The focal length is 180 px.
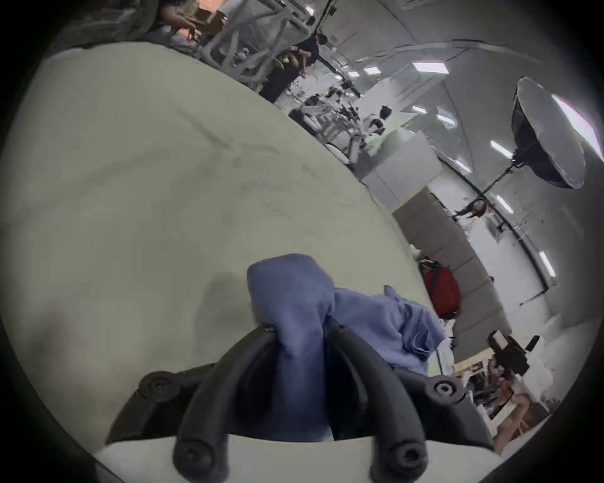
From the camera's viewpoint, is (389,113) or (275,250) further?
(389,113)

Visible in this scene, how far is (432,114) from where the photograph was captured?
446.4 cm

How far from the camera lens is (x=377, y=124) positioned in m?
2.31

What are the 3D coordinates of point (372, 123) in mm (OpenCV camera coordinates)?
(1132, -1916, 2328)

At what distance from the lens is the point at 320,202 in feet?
1.08

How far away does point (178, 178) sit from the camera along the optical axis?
0.13 metres

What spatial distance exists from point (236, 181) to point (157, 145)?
103 millimetres

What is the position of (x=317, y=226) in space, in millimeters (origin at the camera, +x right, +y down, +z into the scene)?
(21, -23, 259)

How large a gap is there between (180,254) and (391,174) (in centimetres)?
351.8

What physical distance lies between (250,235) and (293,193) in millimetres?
138

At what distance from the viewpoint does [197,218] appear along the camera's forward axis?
12.7 cm

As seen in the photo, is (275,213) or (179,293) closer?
(179,293)

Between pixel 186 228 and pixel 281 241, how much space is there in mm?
95

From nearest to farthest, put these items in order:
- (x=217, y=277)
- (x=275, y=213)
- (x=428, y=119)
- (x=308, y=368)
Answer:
(x=308, y=368) → (x=217, y=277) → (x=275, y=213) → (x=428, y=119)

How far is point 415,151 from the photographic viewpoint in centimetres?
252.7

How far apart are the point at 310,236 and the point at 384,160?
3314 mm

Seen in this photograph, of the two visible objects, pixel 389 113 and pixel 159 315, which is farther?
pixel 389 113

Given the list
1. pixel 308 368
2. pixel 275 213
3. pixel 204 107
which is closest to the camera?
pixel 308 368

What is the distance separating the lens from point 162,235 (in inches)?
3.88

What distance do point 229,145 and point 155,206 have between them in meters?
0.17

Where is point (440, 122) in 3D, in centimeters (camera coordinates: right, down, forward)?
(542.3, -473.0, 459.0)

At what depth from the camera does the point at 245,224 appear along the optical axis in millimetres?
161

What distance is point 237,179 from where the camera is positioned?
7.61 inches
